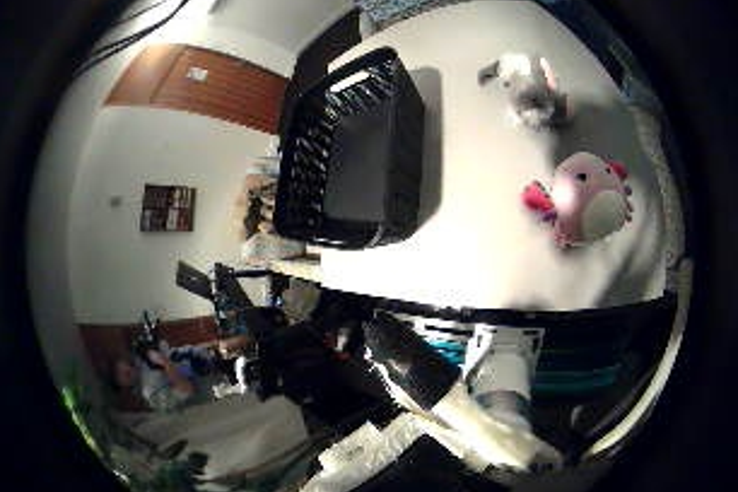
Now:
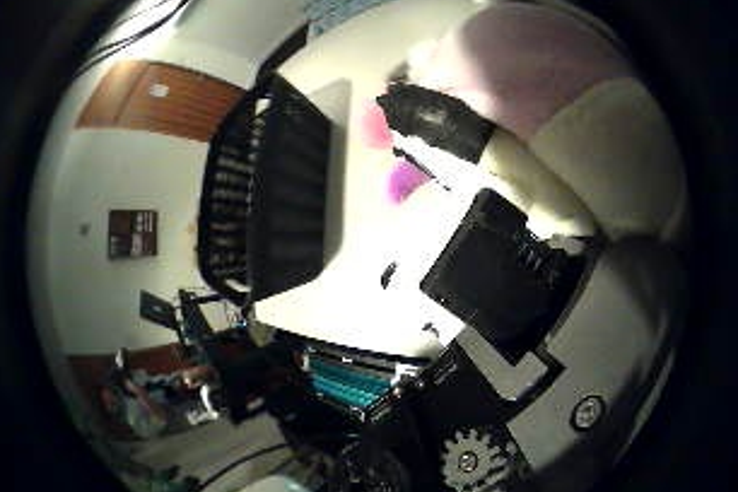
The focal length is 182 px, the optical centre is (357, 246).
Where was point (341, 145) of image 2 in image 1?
[434, 129]
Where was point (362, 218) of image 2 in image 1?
[459, 189]
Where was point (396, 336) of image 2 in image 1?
[484, 294]
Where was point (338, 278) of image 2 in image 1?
[431, 242]
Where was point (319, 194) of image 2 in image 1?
[418, 165]
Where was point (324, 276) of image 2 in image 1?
[415, 240]
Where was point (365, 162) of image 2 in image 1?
[461, 143]
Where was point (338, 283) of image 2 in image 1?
[431, 246]
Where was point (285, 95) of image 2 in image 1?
[401, 74]
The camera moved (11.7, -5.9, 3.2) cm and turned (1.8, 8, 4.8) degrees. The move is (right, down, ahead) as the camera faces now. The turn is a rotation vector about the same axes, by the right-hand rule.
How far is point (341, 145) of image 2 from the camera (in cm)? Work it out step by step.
Match in image 1: (434, 129)
Lens distortion: too large to triangulate
Depth ≈ 28.9 cm
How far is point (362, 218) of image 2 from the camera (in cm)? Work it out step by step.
Match in image 1: (459, 189)
Lens distortion: too large to triangulate
Depth ≈ 26.8 cm
